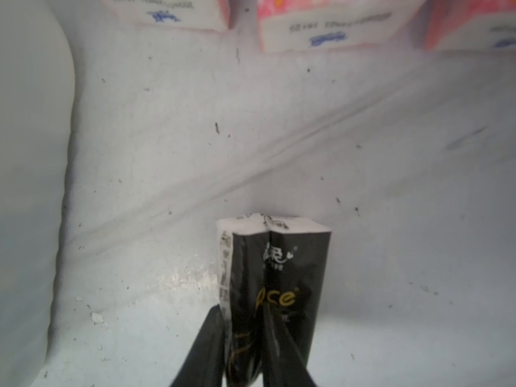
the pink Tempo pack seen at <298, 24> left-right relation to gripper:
Right.
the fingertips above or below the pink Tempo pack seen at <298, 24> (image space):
Below.
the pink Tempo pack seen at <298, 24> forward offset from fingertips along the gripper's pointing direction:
3.1 cm.
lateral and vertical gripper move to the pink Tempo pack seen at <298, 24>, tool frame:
Right by 1.8 cm; up by 10.3 cm.
